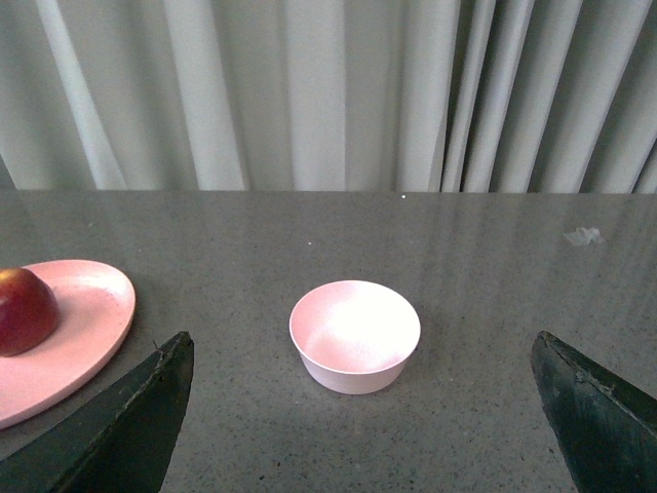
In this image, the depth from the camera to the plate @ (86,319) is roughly 44 cm.
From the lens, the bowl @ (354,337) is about 42 cm away.
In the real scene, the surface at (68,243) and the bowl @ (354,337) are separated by 44 cm, point to point.
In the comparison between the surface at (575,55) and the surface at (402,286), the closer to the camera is the surface at (402,286).
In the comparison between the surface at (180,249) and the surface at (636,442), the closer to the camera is the surface at (636,442).
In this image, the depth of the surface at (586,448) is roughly 8 cm.
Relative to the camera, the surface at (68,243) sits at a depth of 57 cm.
